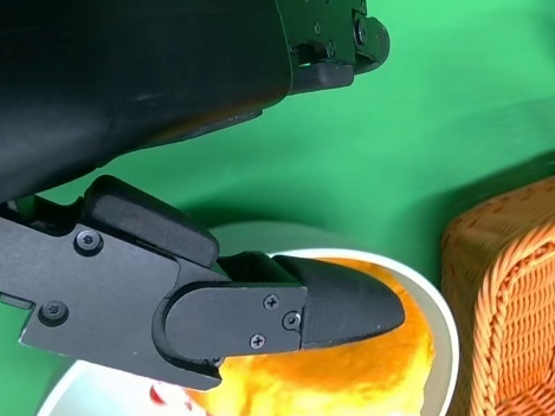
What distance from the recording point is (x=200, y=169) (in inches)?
9.56

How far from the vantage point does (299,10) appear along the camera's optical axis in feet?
0.41

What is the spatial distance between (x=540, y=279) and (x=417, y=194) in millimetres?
156

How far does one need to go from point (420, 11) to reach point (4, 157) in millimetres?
233

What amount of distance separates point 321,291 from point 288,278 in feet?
0.03

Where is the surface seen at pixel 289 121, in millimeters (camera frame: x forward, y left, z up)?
(247, -6, 46)

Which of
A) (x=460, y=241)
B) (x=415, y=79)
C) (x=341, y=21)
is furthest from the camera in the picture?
(x=460, y=241)

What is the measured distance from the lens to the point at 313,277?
12.3 centimetres

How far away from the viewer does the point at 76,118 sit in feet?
0.23

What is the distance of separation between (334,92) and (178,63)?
0.586 ft

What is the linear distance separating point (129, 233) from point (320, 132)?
0.17m

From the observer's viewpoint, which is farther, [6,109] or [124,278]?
[124,278]

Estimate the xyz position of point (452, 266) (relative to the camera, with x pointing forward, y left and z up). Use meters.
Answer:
(0.303, -0.117, -0.039)

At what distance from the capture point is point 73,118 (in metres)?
0.07

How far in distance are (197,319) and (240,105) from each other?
0.163ft

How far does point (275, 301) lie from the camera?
11.4cm

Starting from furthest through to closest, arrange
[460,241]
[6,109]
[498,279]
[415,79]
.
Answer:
[460,241], [415,79], [498,279], [6,109]

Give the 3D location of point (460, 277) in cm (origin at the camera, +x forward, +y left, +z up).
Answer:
(28.7, -11.6, -4.4)

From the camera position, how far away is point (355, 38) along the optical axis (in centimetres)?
15.5

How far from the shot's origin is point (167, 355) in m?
0.11

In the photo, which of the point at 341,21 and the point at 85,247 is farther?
the point at 341,21

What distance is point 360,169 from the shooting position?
0.899ft

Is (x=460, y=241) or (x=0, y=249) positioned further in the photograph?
(x=460, y=241)
